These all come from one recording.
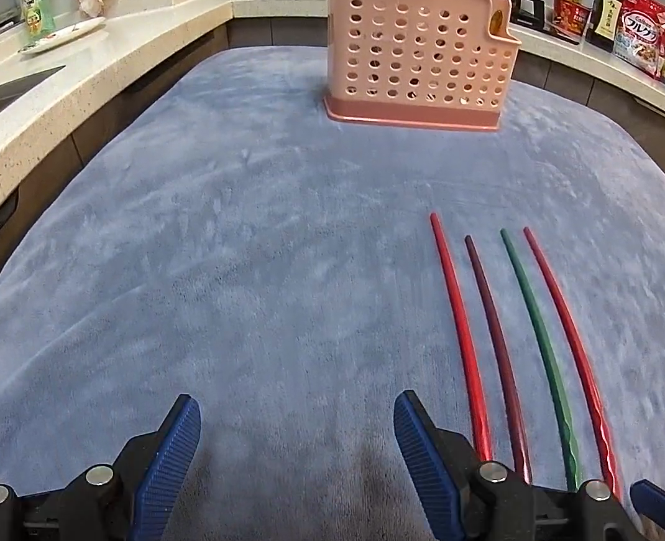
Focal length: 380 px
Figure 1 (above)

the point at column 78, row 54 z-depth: 421 mm
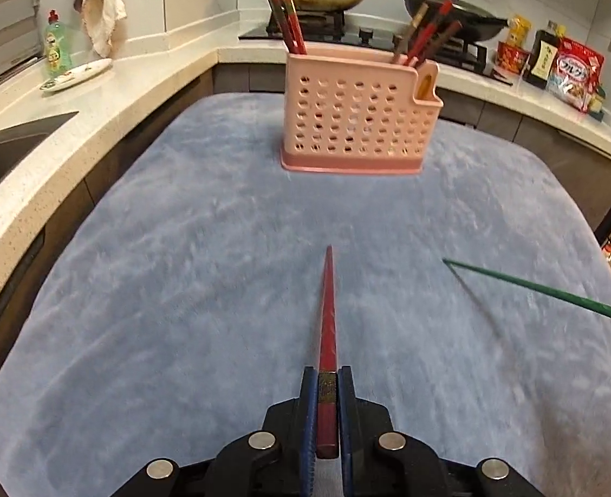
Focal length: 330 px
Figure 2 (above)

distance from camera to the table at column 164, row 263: 290 mm
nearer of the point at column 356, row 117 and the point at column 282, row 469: the point at column 282, row 469
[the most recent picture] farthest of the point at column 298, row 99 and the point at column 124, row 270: the point at column 298, row 99
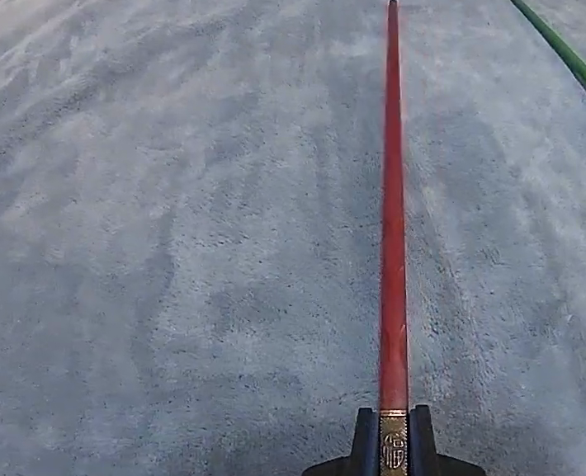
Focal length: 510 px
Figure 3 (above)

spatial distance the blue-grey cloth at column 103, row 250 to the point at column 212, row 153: 53 mm
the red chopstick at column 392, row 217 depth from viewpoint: 157 mm
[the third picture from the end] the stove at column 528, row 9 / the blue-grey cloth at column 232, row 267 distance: 1097 mm
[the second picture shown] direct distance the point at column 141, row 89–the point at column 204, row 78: 246 mm
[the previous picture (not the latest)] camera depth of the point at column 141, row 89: 485 mm
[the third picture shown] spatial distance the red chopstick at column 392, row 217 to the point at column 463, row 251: 25 mm
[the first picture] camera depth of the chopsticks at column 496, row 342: 196 mm
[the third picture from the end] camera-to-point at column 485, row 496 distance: 67 mm
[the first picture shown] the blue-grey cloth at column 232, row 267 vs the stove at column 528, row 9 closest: the blue-grey cloth
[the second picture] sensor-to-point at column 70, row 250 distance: 295 mm
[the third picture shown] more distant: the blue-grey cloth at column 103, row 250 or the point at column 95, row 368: the blue-grey cloth at column 103, row 250
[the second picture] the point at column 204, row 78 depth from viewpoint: 693 mm
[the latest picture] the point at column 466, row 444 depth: 118 mm
